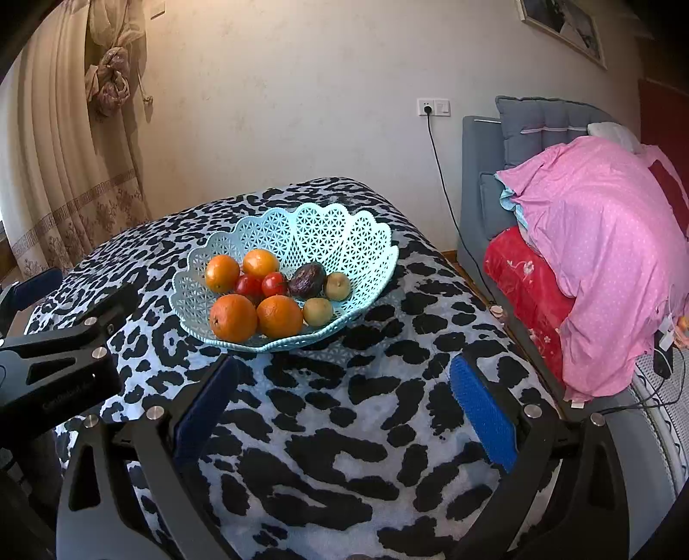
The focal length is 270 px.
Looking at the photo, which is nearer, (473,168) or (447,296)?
(447,296)

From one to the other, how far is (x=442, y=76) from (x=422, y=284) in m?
1.299

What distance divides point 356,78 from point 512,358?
1.252m

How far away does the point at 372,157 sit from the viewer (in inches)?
45.67

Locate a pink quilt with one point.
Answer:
[603, 241]

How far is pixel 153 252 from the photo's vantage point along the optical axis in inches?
15.23

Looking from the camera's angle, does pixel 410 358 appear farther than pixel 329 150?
No

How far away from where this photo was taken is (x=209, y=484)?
116 mm

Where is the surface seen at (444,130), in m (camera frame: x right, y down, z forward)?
(0.521, -0.770, 1.107)

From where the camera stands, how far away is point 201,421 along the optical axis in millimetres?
72

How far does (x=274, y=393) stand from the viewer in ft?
0.596

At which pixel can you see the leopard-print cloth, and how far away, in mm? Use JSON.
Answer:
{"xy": [345, 409], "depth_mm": 167}

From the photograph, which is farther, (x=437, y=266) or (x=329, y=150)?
(x=329, y=150)

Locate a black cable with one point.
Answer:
(434, 146)

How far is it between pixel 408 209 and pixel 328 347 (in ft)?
4.062

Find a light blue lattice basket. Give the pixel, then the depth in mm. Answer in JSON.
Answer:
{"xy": [345, 233], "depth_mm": 302}

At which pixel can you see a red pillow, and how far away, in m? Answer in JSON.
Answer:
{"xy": [530, 284], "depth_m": 0.855}

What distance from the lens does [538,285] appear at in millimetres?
818

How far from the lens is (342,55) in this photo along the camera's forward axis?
2.851 feet

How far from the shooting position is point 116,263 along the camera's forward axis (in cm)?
38.7

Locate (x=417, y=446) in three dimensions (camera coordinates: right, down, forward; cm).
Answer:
(4.7, 10.2, 13.8)

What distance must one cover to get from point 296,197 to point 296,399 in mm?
417
